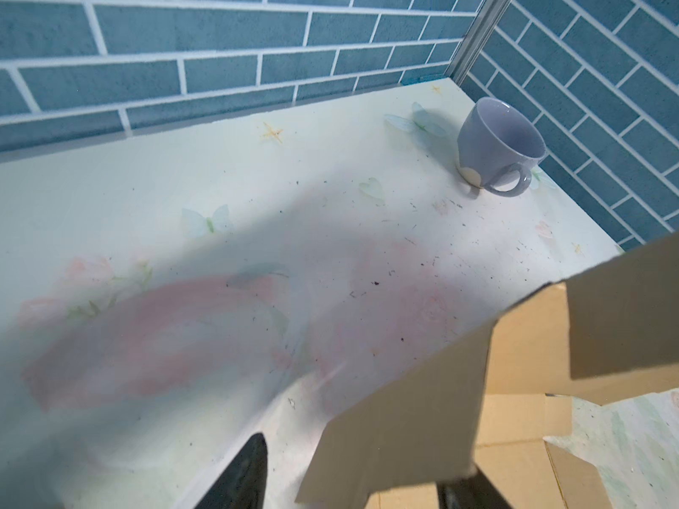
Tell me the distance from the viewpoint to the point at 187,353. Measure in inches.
8.4
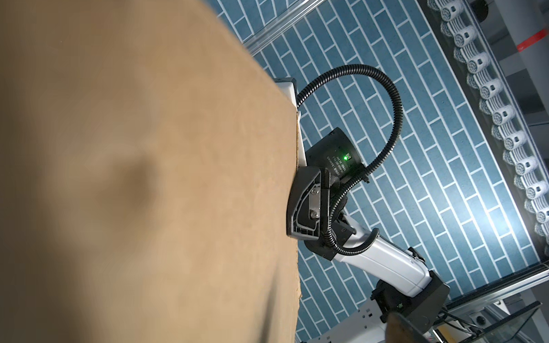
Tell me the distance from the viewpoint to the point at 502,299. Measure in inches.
28.8
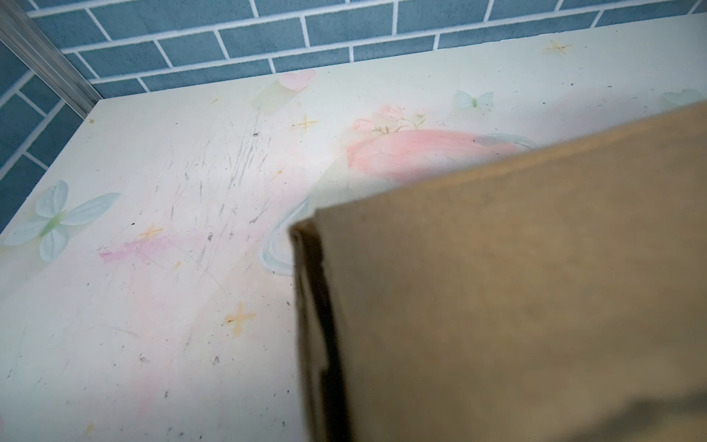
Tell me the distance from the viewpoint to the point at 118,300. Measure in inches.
8.5
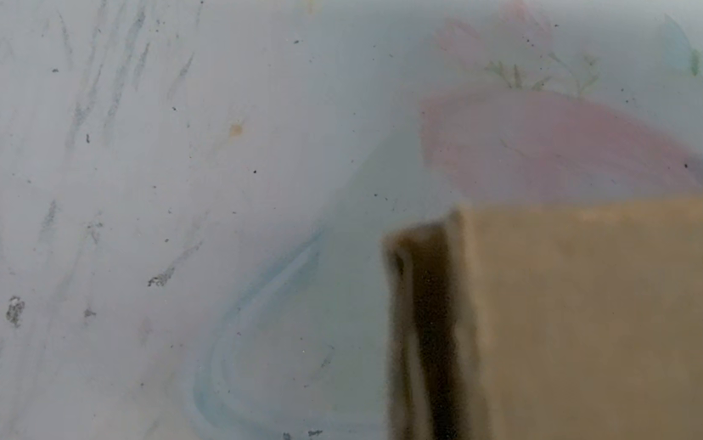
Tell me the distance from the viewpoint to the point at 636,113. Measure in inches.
10.5
